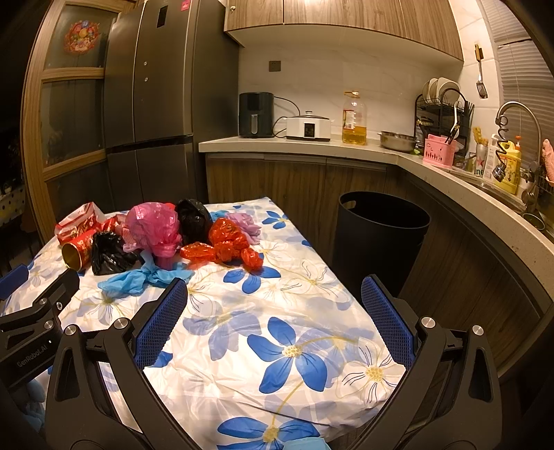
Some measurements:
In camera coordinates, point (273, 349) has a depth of 8 inches.
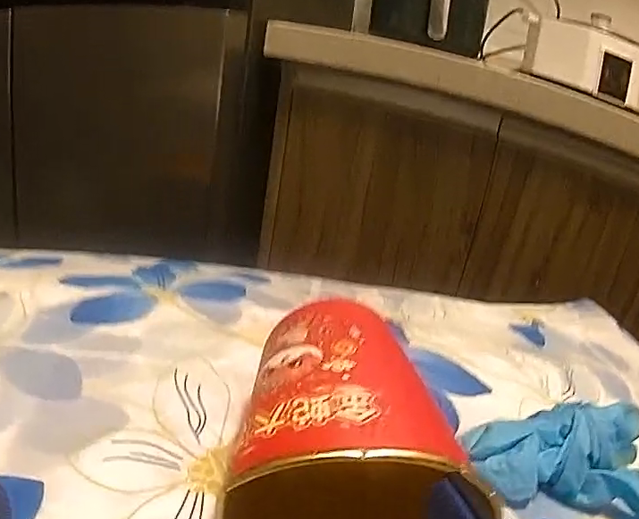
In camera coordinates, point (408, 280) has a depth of 33 inches.
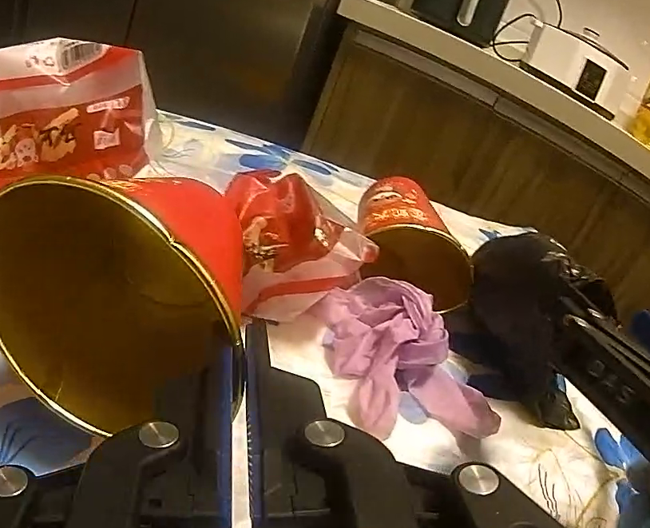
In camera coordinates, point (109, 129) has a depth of 9 inches.
